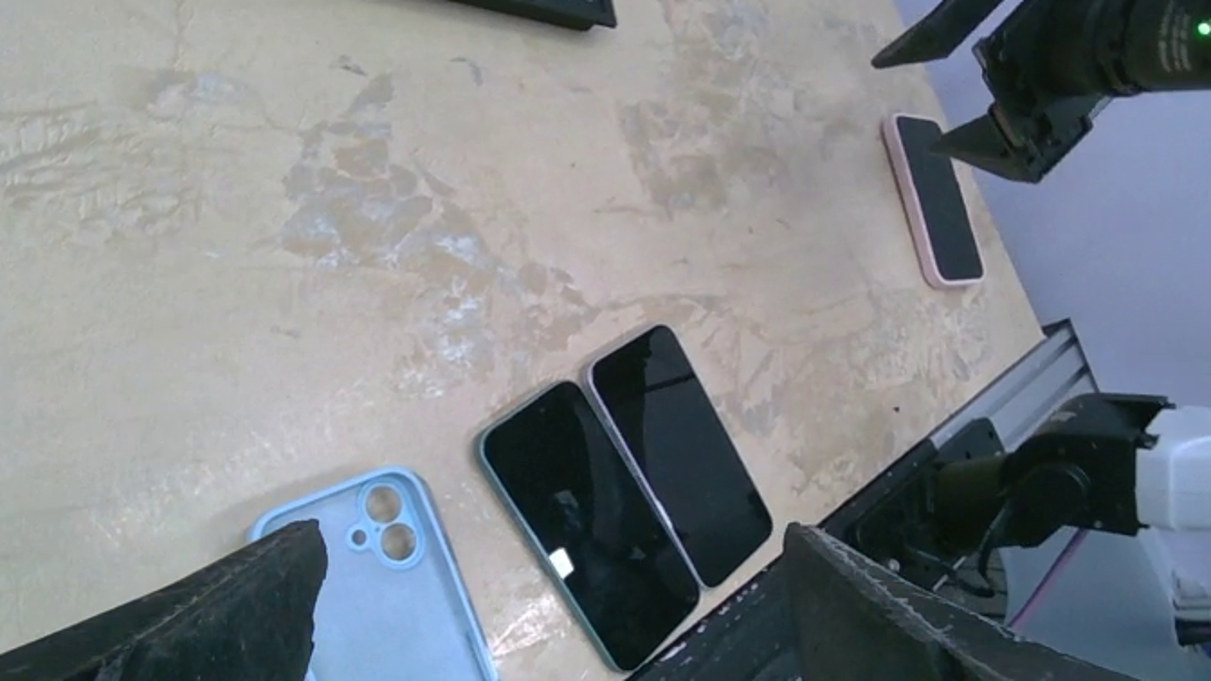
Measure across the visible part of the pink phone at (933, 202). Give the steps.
Real span ≈ 15.1 cm
Edges: (909, 116), (957, 286)
Span in the image = √((957 − 909)² + (286 − 116)²) = 177 px
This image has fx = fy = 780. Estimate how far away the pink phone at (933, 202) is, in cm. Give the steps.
Distance = focal length × real span / span in the image = 780 × 15.1 / 177 = 66.5 cm
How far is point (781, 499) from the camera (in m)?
0.488
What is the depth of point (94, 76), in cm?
32.6
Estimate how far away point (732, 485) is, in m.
0.460
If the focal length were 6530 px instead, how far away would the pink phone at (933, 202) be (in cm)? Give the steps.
Distance = focal length × real span / span in the image = 6530 × 15.1 / 177 = 557.1 cm
